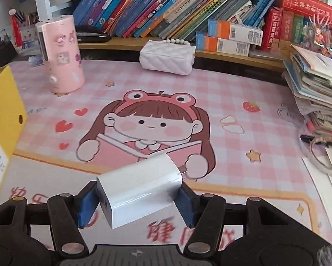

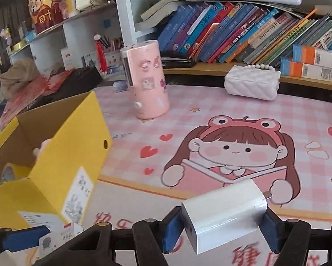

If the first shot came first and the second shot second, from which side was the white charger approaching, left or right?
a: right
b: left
b: left
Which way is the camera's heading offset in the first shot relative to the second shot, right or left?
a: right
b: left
a: right
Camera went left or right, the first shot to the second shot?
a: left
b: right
a: left
